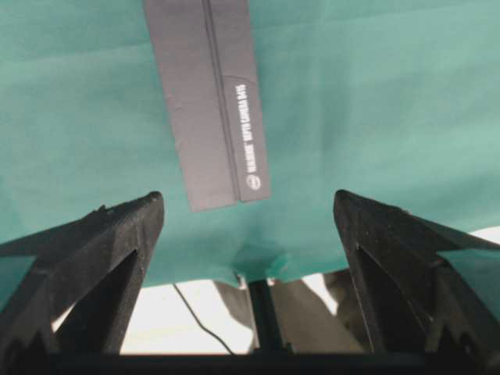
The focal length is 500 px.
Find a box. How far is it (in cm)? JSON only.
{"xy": [209, 102], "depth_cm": 28.6}
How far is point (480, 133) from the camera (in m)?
0.445
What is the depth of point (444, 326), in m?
0.097
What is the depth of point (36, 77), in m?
0.350
